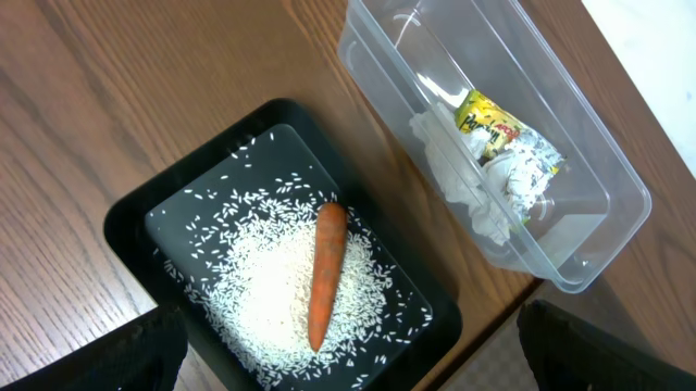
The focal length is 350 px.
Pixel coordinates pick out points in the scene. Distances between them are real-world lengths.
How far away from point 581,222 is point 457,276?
0.449 feet

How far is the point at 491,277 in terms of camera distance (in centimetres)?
37.5

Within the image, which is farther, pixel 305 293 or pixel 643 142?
pixel 643 142

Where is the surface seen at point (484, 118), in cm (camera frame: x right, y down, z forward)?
(13.5, -7.8, 35.5)

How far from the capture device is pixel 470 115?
1.171 feet

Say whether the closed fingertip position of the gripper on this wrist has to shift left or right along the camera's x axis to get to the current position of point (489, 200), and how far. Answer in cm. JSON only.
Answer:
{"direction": "right", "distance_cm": 11.4}

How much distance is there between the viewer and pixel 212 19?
1.104 feet

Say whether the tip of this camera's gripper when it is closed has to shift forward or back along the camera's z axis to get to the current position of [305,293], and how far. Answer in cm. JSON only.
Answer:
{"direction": "forward", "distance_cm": 22.9}

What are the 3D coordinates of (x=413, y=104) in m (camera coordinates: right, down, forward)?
(0.052, -0.075, 0.290)

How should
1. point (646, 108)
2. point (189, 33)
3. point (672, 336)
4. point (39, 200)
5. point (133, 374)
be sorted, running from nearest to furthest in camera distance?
point (133, 374), point (39, 200), point (189, 33), point (672, 336), point (646, 108)

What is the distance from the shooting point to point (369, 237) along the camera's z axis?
34.5 cm

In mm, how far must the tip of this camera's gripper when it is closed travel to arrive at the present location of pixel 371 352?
265

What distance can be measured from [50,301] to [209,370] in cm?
13.8

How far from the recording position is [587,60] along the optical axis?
0.445 metres

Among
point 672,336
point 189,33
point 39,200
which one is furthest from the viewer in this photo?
point 672,336

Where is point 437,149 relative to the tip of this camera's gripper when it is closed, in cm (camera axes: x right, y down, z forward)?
(7.7, -7.5, 21.3)

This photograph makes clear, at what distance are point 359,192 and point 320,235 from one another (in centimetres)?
5.8

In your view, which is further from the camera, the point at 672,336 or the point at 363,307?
the point at 672,336

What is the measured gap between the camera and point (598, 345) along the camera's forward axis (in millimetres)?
67

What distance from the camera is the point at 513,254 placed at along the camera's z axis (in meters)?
0.317

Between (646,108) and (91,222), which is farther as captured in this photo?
(646,108)

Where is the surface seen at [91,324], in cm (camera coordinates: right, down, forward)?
(-21.2, 10.5, 28.6)

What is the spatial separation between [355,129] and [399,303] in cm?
17.8

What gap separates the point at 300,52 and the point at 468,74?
0.594 feet

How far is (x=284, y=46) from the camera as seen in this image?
13.79 inches

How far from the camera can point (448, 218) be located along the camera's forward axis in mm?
371

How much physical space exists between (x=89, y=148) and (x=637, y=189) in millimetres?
482
